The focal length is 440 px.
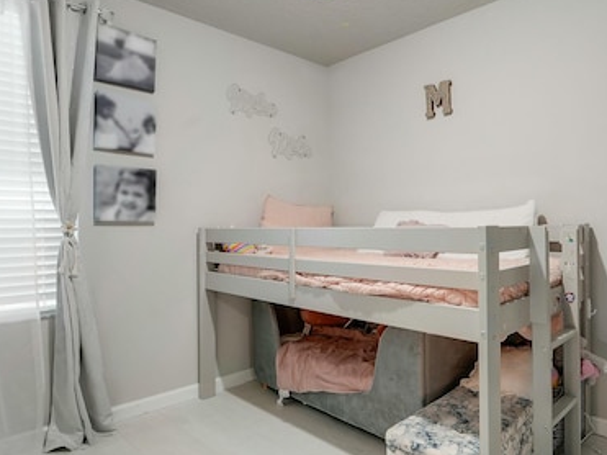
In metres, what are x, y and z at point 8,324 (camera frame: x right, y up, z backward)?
(-1.24, -0.42, -2.14)

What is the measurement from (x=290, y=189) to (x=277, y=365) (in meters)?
1.24

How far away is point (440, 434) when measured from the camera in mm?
1423

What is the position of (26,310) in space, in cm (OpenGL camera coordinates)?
(-118, -36, -216)

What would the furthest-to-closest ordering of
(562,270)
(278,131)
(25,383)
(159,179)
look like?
1. (278,131)
2. (159,179)
3. (25,383)
4. (562,270)

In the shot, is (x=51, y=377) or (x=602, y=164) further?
(x=51, y=377)

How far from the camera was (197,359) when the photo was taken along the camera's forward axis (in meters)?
2.73

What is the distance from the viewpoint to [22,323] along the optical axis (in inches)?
84.8

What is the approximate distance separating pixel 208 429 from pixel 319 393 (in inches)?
22.3

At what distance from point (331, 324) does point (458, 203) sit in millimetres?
1041

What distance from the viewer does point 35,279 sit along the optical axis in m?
2.18

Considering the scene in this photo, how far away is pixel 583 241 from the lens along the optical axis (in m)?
1.80

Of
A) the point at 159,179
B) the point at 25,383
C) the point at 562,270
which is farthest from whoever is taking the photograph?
the point at 159,179

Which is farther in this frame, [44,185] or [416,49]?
[416,49]

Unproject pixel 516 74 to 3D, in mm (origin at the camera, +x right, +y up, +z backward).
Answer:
(1137, 814, -2147)

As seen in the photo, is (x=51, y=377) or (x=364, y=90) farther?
(x=364, y=90)

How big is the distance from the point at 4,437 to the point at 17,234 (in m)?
0.85

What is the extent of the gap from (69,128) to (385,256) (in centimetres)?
163

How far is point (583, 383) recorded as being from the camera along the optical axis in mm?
1798

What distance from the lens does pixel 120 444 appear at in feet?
7.20

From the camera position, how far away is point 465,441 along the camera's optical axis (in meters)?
1.37

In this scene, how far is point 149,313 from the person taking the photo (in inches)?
101

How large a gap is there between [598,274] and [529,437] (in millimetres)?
847
